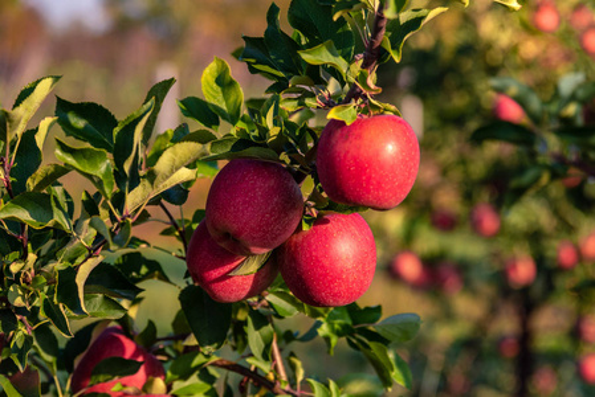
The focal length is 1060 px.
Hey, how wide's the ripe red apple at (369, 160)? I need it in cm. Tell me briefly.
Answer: Around 7.5 centimeters, I'd say.
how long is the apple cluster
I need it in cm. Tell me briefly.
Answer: Approximately 19.8 centimeters.
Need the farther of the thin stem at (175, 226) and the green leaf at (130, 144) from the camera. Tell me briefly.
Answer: the thin stem
